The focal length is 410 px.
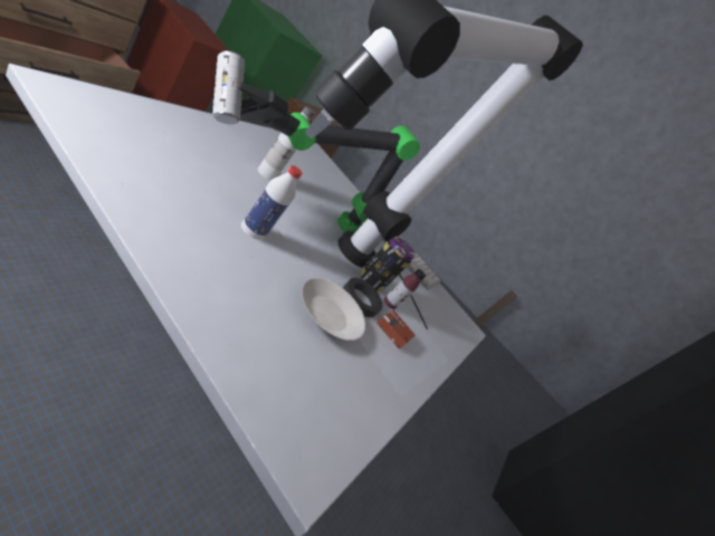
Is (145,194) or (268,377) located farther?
(145,194)

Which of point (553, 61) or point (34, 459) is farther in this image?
point (34, 459)

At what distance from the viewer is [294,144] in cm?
103.3

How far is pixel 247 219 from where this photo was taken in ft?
3.10

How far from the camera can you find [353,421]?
761mm

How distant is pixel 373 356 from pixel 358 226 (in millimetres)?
490

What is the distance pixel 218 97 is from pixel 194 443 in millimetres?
994

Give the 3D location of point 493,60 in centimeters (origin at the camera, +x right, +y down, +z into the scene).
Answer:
(25.8, -39.4, 78.4)

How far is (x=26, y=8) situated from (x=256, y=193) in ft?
3.60

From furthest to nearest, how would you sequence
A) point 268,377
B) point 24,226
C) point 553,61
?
point 24,226 > point 553,61 > point 268,377

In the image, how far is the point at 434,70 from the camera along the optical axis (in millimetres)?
645

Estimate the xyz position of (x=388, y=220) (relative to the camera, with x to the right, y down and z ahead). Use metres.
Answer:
(0.082, -0.127, 1.107)

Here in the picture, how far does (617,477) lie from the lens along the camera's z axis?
5.524ft

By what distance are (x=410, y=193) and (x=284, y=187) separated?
358 mm

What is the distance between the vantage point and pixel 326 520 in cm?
134.9

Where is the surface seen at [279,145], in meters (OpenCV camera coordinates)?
(-0.216, -0.340, 1.147)

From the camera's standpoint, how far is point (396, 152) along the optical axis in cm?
114.2

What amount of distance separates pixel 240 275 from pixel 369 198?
1.743 feet

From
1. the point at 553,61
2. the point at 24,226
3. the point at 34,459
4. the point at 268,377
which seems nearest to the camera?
the point at 268,377

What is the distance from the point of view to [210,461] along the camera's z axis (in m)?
1.24

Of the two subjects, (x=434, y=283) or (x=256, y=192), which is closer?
(x=256, y=192)

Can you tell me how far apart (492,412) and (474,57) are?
226.8cm

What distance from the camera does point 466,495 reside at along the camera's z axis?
1861mm
